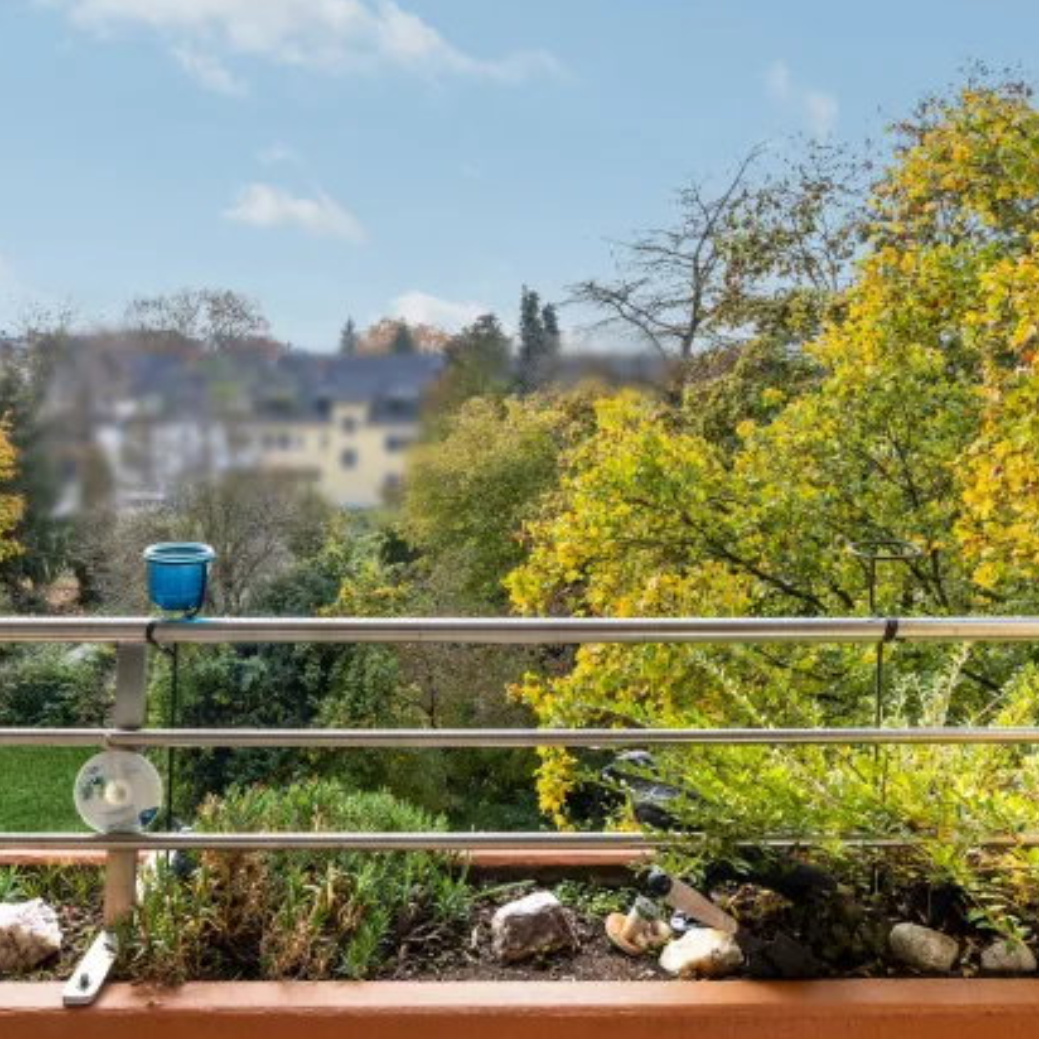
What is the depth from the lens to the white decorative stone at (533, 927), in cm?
181.6
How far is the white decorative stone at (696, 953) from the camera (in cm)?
171.9
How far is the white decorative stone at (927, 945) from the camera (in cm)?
171.2
